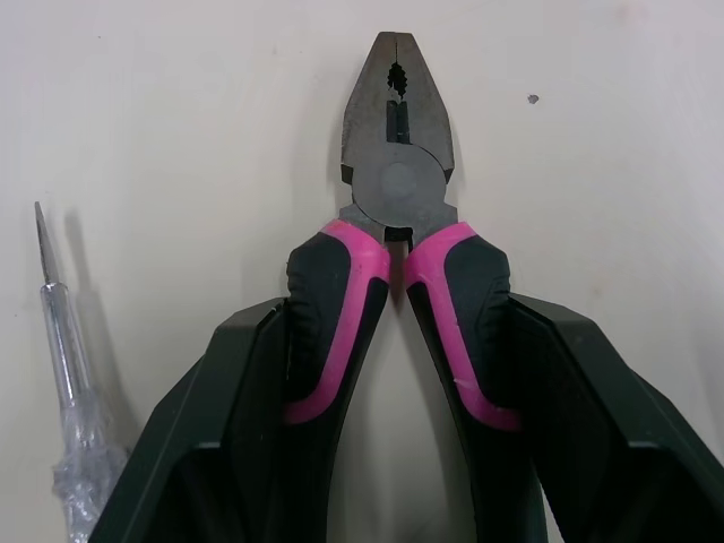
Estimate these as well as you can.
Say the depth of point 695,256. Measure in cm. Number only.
11.3
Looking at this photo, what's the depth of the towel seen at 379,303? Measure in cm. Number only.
Not in view
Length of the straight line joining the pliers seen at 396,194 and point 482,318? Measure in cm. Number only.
3.5
